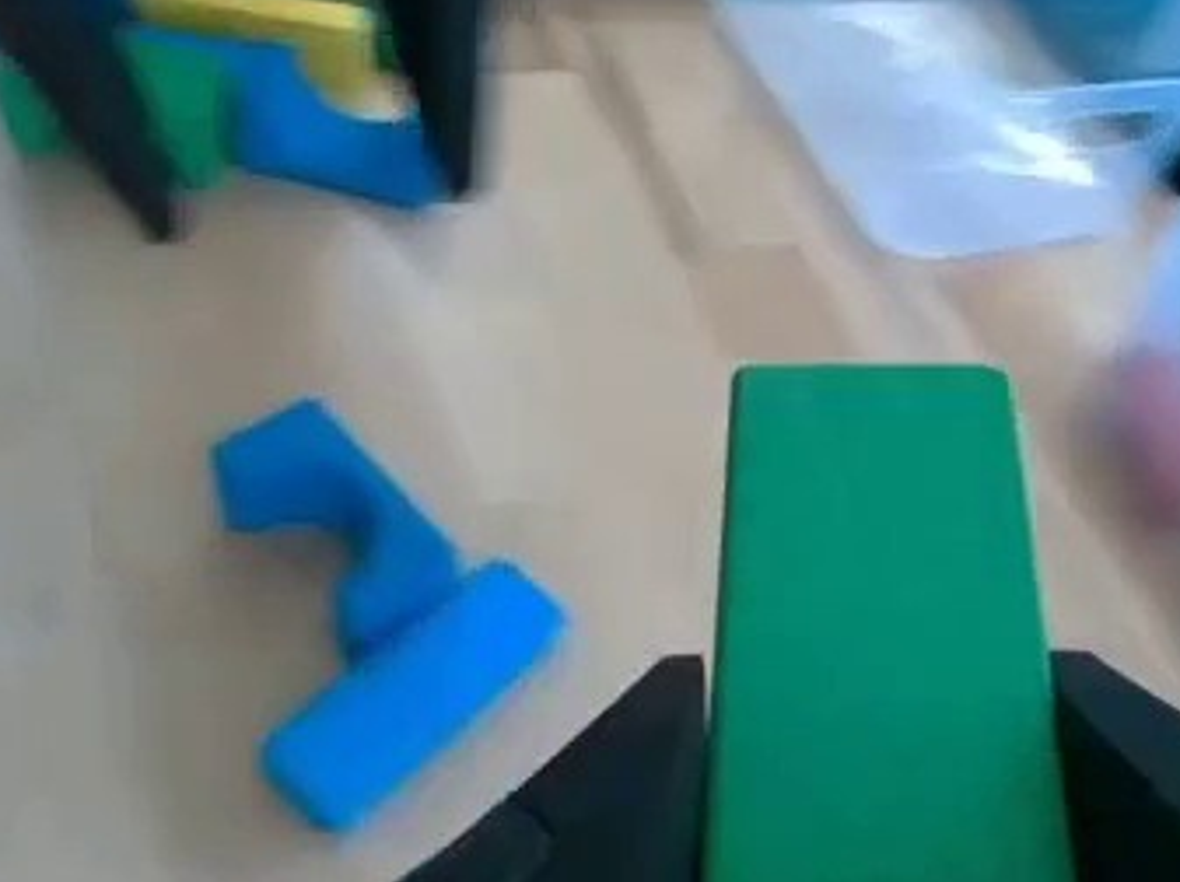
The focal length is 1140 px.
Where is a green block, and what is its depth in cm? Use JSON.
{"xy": [863, 698], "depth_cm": 9.8}
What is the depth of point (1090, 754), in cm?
8.8
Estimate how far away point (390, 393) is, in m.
0.334
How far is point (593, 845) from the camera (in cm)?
6.9
